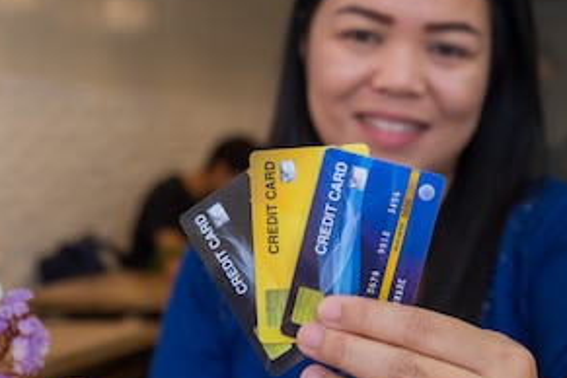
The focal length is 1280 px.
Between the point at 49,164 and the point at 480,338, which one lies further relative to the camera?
the point at 49,164

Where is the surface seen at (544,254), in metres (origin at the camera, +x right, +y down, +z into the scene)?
(0.28, 0.07, 1.36)

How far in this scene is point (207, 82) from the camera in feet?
25.5

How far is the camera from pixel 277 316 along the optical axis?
2.83 feet

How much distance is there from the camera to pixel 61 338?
3.70m

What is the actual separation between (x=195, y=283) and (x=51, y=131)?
4494mm

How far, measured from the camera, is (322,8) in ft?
4.71

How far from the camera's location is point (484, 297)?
1.35 metres

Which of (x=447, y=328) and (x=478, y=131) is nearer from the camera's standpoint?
(x=447, y=328)

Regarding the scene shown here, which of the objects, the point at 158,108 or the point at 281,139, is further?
the point at 158,108

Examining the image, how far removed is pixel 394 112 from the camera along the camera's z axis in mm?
1355

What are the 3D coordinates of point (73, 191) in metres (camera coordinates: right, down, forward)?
(-1.00, 0.01, 6.07)

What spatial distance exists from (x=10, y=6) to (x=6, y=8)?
0.04 m

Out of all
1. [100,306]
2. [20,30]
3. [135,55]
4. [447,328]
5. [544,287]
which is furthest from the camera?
[135,55]

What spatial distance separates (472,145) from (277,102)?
261mm

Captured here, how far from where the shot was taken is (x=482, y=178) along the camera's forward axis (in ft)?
4.73

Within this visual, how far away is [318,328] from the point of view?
81 cm

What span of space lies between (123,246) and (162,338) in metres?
5.15

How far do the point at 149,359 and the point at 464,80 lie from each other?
11.3ft

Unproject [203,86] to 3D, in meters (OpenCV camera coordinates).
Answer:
(-0.48, -0.62, 7.71)

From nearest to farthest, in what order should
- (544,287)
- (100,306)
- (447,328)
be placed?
(447,328), (544,287), (100,306)

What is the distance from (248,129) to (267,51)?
653 millimetres

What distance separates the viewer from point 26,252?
5.62 m
